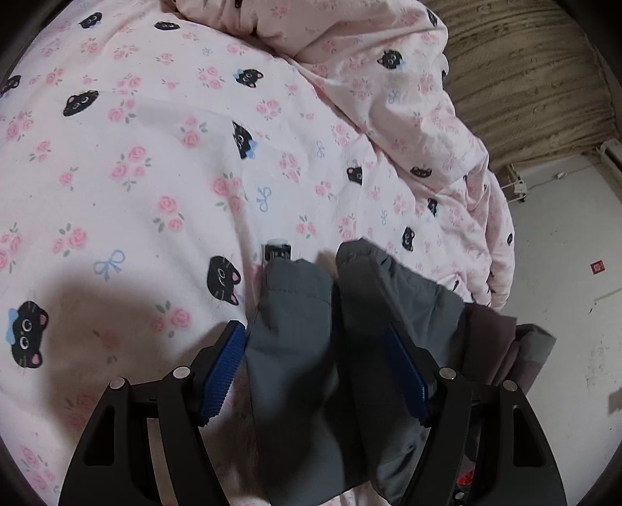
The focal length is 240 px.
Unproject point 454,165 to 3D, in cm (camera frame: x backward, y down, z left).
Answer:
(-28.0, -14.2, -20.6)

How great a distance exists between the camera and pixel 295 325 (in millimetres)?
123

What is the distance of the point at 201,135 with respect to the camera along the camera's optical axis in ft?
0.436

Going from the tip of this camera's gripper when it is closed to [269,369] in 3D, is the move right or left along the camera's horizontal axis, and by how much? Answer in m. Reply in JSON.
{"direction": "left", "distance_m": 0.022}

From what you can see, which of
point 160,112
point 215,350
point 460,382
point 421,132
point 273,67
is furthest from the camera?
point 421,132

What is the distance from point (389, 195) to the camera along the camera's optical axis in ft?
0.928

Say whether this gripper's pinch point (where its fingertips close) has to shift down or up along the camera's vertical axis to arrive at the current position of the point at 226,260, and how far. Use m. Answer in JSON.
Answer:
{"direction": "up", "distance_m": 0.037}

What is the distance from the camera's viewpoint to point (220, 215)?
0.451 ft

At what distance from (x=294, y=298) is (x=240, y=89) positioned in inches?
8.26

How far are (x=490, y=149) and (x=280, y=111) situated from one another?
6.817 ft

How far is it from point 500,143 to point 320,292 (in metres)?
2.182

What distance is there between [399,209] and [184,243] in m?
0.265

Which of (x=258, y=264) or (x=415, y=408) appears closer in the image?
(x=415, y=408)

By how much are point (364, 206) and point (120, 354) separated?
0.250 metres

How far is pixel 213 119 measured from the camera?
138mm

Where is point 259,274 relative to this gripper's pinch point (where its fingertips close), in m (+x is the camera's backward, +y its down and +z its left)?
(-0.014, -0.028, 0.032)

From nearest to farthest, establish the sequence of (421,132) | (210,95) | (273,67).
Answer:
(210,95) < (273,67) < (421,132)

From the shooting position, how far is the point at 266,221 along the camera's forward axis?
16.3cm

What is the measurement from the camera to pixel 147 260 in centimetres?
10.2

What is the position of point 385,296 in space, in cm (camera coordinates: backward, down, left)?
(-12.4, 1.8, -3.9)

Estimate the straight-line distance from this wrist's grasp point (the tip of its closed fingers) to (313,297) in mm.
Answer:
16

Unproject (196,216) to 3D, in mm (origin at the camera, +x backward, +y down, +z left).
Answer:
(-126, -27, 67)

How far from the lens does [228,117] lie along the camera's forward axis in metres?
0.149

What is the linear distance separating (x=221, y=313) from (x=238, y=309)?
0.42 inches

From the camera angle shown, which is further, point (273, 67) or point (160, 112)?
point (273, 67)

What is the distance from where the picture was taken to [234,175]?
5.80 inches

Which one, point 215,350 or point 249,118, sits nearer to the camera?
point 215,350
